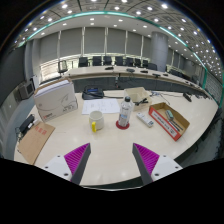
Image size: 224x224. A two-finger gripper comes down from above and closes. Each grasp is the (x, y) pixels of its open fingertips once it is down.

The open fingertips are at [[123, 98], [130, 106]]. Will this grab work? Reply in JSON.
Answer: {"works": true}

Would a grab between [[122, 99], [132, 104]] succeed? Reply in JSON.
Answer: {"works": true}

